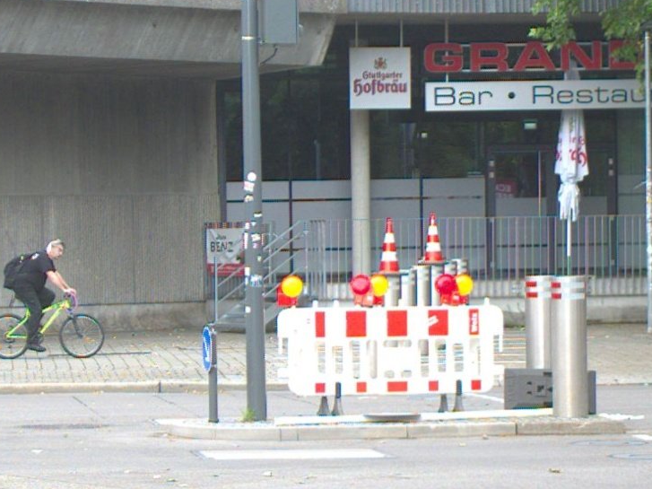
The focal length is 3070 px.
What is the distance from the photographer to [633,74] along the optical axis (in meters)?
59.4

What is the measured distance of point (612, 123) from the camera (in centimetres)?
5710

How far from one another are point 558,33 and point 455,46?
7.98 metres

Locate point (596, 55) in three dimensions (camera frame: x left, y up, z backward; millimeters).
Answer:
(-4892, 3393, -56265)

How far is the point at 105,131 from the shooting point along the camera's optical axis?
185 ft

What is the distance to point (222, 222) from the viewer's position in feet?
191

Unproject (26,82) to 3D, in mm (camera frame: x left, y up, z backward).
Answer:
(5387, 2908, -55255)

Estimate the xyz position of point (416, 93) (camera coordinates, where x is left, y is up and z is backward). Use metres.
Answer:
(-1.64, 2.71, -56.01)

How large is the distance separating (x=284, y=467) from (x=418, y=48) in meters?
34.8

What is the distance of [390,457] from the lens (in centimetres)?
2591

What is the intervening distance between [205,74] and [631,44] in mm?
7779

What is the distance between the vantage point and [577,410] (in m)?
29.5

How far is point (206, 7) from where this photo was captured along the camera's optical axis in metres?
51.5

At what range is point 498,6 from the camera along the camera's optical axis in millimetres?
54398

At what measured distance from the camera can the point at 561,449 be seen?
87.7 ft
